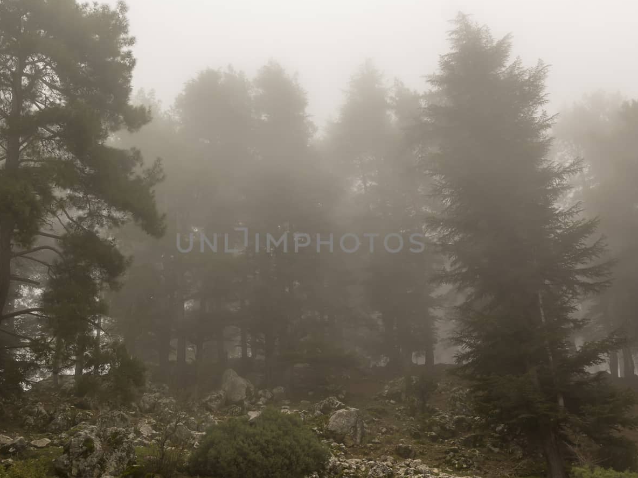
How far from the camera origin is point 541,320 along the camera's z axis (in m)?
14.6

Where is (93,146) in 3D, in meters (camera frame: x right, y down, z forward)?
(-5.88, -2.41, 12.14)

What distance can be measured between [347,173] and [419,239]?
902 cm

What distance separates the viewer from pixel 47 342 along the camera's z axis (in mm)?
11284

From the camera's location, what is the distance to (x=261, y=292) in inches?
957

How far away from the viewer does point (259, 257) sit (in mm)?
25459

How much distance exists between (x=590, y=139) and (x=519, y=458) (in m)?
20.8

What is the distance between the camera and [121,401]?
11.8 m

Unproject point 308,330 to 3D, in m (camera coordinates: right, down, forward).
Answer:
(-0.56, 4.70, 24.30)

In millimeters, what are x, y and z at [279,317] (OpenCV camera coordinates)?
(-1999, 4002, 24018)

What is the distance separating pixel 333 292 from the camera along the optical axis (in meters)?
28.5

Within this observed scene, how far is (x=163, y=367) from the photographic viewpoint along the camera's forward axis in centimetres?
2474

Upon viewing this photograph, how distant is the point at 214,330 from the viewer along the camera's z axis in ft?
80.8

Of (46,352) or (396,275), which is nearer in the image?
(46,352)

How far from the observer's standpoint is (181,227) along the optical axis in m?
25.4

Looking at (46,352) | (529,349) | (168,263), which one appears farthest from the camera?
(168,263)

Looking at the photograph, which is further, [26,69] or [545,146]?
[545,146]

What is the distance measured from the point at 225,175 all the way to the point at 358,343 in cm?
1364

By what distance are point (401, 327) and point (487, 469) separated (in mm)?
13084

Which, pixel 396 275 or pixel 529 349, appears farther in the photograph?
pixel 396 275

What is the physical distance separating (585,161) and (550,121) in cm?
1665

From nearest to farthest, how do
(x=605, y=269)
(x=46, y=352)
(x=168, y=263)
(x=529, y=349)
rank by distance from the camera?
(x=46, y=352) → (x=529, y=349) → (x=605, y=269) → (x=168, y=263)

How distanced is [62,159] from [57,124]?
913mm
